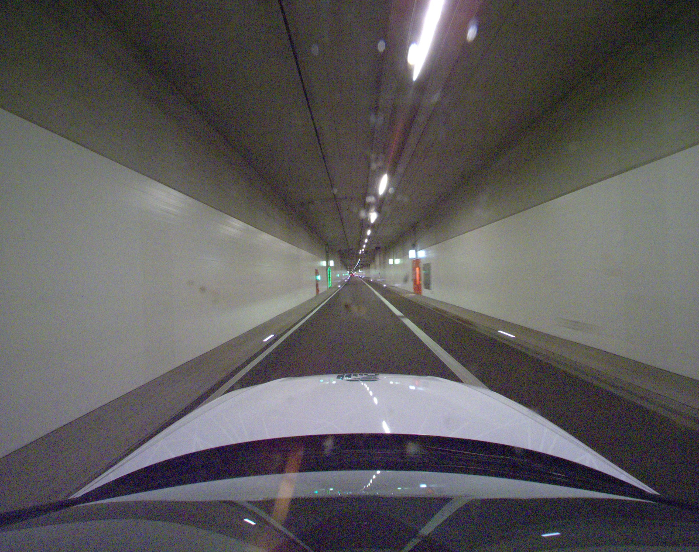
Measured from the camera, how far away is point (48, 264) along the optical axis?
8.65 feet

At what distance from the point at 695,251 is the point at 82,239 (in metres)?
7.55

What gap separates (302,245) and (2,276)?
12981 mm

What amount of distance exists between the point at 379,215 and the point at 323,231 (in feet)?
21.8

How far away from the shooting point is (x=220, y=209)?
6.09 meters

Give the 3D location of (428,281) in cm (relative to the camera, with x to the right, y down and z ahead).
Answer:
(453, 44, 1588)

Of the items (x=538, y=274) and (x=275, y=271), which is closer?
(x=538, y=274)

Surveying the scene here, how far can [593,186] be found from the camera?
15.7ft

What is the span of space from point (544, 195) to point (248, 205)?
25.2ft

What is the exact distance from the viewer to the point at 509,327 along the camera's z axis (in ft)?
22.7

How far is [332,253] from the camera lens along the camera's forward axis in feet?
117

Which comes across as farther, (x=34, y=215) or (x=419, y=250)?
(x=419, y=250)

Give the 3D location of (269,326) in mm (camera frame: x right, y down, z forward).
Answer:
(-2552, 1535, 7827)

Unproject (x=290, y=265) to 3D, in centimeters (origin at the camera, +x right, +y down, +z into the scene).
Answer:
(-301, -40, 1228)

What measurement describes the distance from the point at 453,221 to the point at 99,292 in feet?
37.7

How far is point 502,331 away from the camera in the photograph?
259 inches

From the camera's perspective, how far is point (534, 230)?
21.0ft

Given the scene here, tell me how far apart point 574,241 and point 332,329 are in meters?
5.89

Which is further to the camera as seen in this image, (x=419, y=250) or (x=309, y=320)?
(x=419, y=250)

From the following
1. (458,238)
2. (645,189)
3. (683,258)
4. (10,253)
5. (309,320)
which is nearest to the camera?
(10,253)

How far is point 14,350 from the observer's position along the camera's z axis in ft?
7.69

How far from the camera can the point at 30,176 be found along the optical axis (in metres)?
2.54

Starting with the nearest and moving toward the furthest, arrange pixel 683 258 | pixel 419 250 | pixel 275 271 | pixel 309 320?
pixel 683 258
pixel 309 320
pixel 275 271
pixel 419 250
